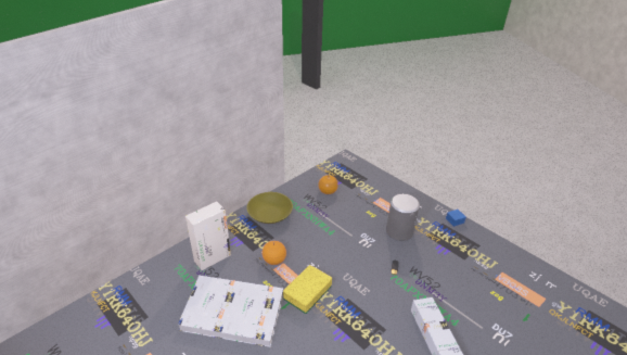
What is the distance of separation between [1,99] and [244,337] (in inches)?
31.98

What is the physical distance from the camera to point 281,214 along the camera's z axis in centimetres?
134.9

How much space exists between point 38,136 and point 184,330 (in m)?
0.646

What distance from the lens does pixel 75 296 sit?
1.502 m

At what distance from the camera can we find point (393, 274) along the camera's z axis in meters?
1.188

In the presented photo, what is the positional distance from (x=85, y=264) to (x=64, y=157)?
1.329 feet

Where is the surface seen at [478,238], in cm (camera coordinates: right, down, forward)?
(44.4, 16.5, 130.4)

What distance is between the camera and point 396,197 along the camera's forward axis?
1.260 metres

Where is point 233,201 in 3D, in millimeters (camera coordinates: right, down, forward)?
(-321, 97, 1854)

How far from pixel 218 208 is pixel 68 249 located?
24.34 inches

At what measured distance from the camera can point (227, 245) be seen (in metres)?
1.195

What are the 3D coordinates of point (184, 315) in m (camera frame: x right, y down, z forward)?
(-0.294, 0.315, 1.042)

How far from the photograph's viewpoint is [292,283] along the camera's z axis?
1114 millimetres

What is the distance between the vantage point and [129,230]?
5.055 feet

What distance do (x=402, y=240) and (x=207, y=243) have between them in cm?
52.1

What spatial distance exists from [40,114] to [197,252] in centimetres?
54.6

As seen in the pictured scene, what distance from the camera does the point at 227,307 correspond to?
1.063 m

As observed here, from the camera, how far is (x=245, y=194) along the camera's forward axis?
6.196 ft
